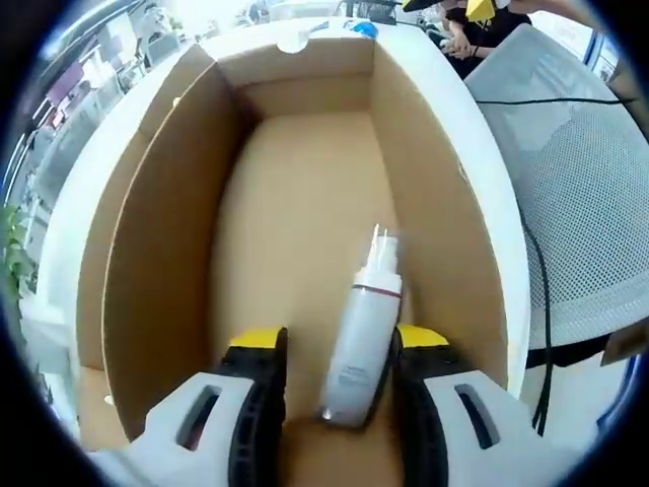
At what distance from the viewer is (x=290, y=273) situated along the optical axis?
145 millimetres

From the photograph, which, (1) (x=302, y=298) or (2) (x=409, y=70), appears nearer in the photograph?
(1) (x=302, y=298)

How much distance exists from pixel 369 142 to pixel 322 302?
148mm

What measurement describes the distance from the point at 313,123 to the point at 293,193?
0.089m

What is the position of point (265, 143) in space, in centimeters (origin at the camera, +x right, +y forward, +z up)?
(-6.8, 19.3, 9.2)

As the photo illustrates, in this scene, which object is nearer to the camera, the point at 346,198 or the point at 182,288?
the point at 182,288

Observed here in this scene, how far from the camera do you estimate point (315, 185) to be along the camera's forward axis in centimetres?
17.2

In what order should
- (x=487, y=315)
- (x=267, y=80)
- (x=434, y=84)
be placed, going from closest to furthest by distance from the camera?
(x=487, y=315)
(x=267, y=80)
(x=434, y=84)

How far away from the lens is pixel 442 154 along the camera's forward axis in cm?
8.1

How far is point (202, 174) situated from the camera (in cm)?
14.0

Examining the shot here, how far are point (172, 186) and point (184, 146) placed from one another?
0.104 feet

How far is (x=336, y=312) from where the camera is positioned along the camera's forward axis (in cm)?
13.4

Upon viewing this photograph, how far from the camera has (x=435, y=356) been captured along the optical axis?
0.071 meters

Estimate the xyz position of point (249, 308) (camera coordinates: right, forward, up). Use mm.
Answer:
(-58, 135, -50)

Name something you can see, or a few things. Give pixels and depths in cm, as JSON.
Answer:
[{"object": "open box", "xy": [162, 254], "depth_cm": 9.5}, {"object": "white bottle", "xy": [361, 345], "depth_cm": 9.4}]

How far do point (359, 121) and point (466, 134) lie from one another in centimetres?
13.8

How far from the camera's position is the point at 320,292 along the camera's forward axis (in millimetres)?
140

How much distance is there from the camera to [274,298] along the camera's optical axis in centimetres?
13.8
